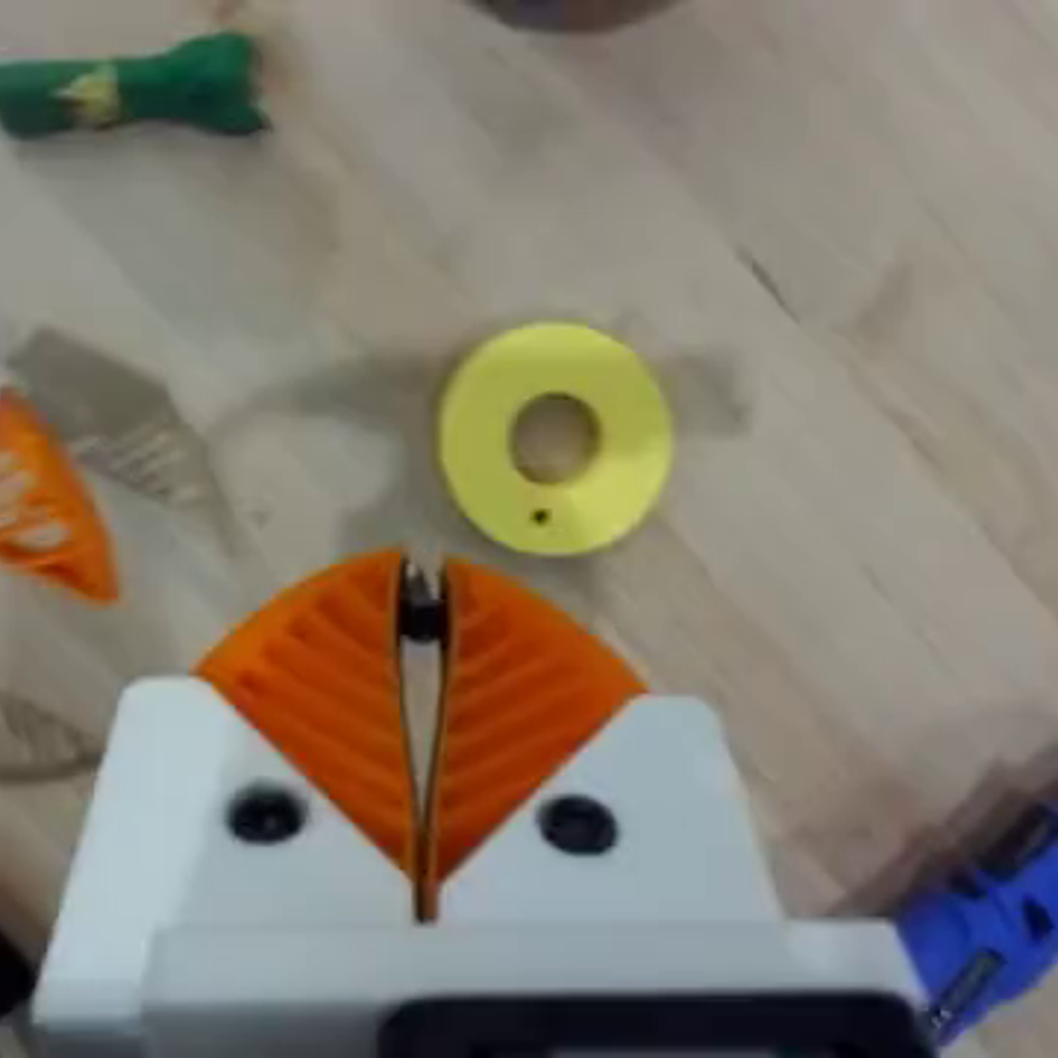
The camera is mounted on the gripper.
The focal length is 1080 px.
the yellow disc width (m) = 0.089
